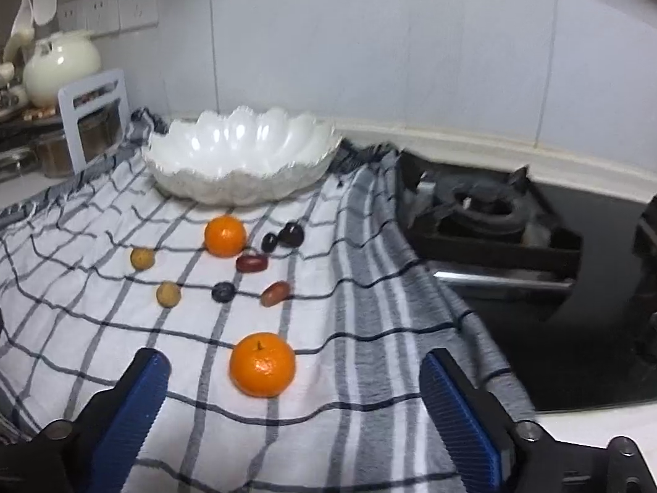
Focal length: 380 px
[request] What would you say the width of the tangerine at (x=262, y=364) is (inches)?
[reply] 1.8 inches
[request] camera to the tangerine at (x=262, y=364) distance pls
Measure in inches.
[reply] 9.6 inches
